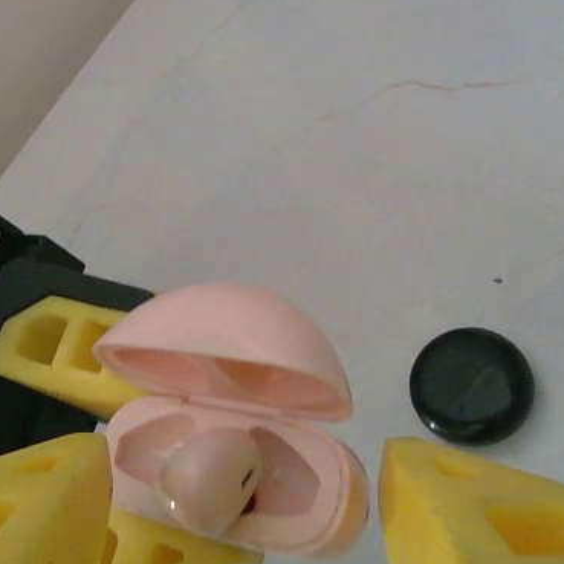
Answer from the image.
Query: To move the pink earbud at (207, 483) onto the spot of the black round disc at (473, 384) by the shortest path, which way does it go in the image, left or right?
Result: Right
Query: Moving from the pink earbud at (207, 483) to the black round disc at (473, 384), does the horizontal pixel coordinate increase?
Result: Yes
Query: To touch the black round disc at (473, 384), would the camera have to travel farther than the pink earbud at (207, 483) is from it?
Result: Yes
